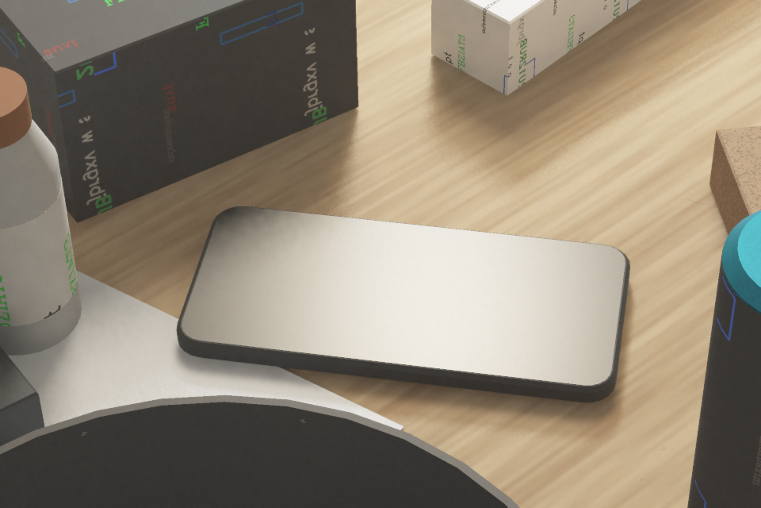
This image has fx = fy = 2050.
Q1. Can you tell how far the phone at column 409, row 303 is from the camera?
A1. 29.4 inches.

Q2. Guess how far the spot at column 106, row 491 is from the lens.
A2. 26.1 inches.

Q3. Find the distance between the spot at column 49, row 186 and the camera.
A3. 27.7 inches.

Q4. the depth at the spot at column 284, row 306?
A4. 29.4 inches.

